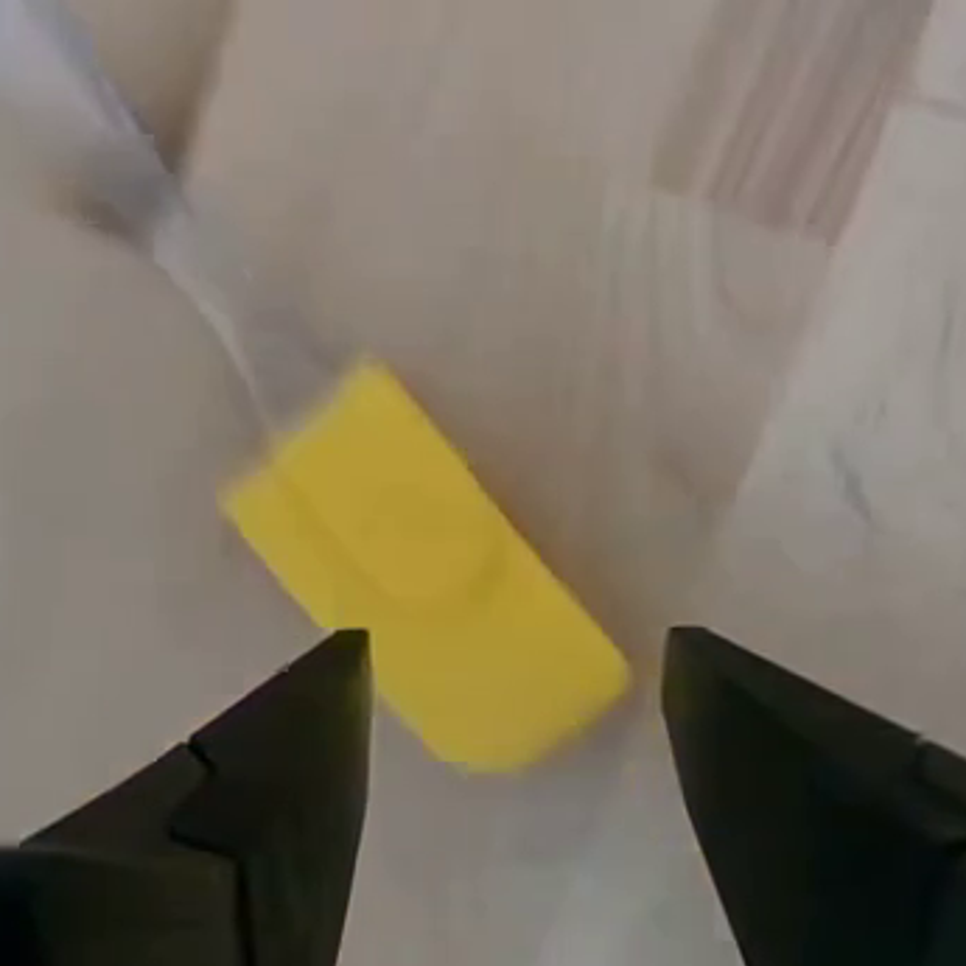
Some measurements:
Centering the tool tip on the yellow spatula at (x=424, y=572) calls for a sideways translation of 12 mm left.
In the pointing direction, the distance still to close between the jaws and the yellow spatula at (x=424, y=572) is 17 mm.
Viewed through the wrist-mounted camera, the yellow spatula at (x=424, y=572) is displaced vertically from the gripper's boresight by 4 mm up.
